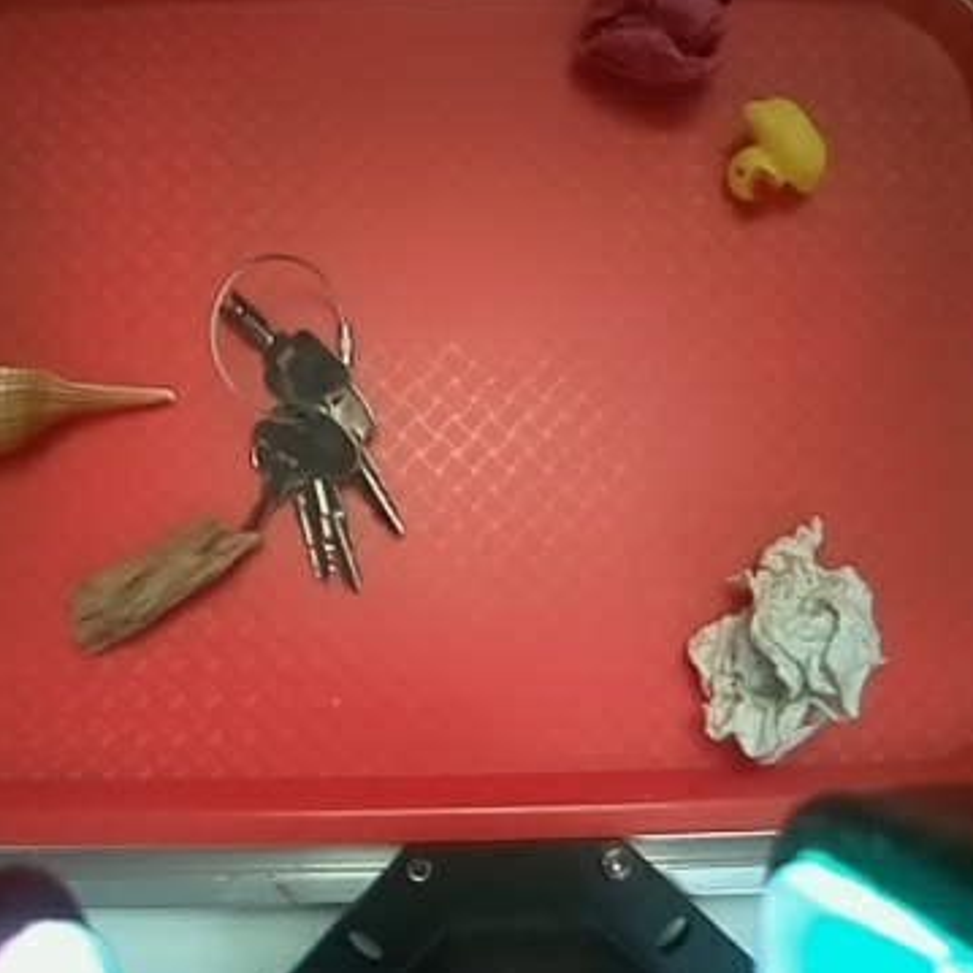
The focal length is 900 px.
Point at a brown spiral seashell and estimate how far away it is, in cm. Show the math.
Location: (9, 405)
Opposite edges: (22, 446), (33, 369)
Apparent span = sqrt((33 - 22)^2 + (446 - 369)^2) = 78 px
Actual span: about 2.4 cm
Depth = focal length * actual span / apparent span = 900 * 2.4 / 78 = 27.7 cm
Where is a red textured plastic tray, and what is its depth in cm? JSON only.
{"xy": [521, 733], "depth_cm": 28.5}
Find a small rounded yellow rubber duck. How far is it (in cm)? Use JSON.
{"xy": [776, 153], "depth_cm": 27.7}
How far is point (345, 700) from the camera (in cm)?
28.4
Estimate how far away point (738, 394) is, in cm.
29.3
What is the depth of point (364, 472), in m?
0.287
